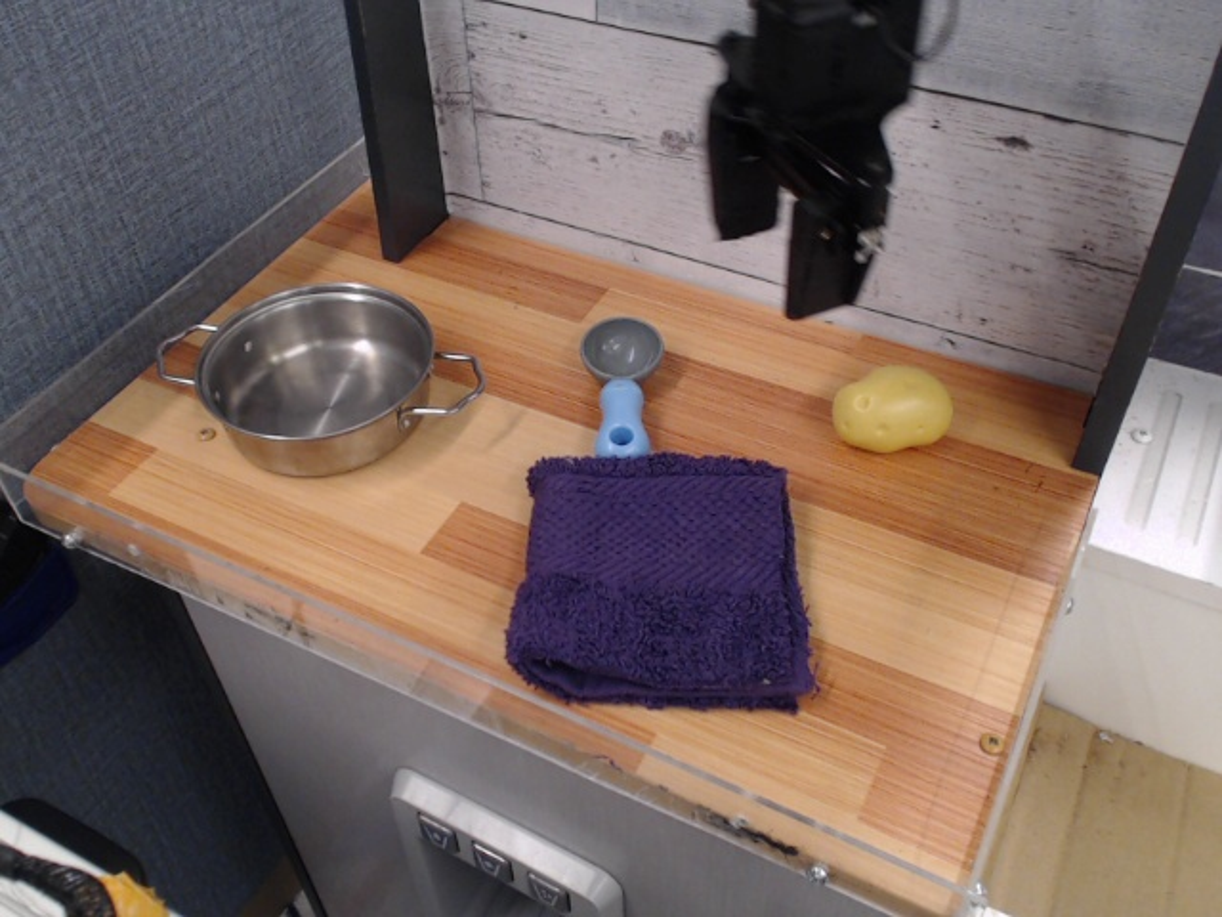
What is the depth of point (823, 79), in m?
0.362
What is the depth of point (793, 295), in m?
0.400
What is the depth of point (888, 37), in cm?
36.1
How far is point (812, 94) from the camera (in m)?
0.364
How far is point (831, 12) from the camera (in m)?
0.347
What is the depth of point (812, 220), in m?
0.367
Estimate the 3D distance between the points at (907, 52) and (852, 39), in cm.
2.3
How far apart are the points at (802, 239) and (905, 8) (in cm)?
7.6
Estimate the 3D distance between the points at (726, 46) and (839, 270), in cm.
9.0
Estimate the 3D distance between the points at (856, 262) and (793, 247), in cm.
2.6
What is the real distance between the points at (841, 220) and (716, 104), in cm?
7.5
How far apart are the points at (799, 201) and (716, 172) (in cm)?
6.0
